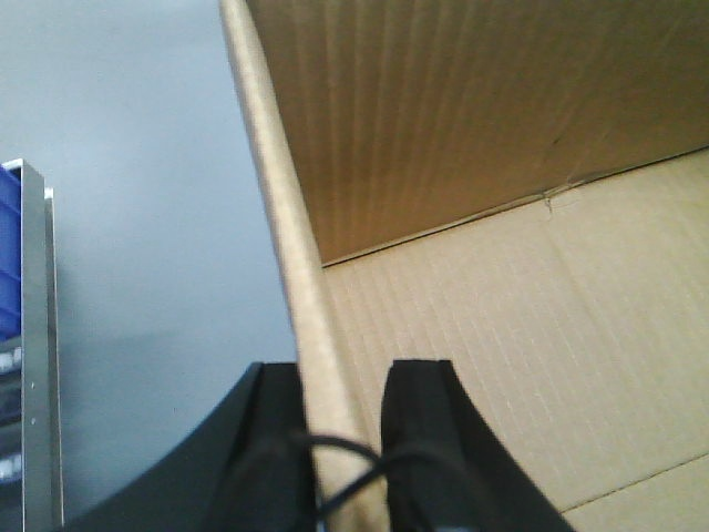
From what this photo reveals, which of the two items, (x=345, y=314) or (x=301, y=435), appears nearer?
(x=301, y=435)

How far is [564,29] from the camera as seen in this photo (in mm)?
204

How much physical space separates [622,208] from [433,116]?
0.542ft

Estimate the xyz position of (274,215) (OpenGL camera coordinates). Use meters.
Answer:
(-0.014, 0.005, -0.116)

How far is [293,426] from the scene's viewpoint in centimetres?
8.8

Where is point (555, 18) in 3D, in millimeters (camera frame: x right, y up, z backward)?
(79, 83, -204)

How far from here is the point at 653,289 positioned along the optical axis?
32.2 cm

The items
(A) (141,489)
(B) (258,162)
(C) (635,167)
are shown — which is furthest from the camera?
(C) (635,167)

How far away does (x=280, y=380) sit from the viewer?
101 millimetres

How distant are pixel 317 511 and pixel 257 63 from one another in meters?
0.09

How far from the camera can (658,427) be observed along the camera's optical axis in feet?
0.96

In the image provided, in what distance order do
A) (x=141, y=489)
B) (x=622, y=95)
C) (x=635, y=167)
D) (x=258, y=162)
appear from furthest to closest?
1. (x=635, y=167)
2. (x=622, y=95)
3. (x=258, y=162)
4. (x=141, y=489)

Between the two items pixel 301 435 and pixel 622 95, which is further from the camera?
pixel 622 95

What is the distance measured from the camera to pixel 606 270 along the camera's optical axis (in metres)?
0.31

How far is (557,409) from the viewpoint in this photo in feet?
0.93

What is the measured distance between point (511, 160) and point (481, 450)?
22.6 cm

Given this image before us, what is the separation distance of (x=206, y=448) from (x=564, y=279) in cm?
26.8

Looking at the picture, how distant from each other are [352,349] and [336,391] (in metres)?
0.23

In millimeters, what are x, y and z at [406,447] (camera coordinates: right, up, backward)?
(9, -30, -80)

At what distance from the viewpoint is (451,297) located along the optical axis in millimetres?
305

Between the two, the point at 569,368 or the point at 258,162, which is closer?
the point at 258,162

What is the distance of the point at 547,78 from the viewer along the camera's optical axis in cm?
23.1

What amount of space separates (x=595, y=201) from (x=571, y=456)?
0.470ft
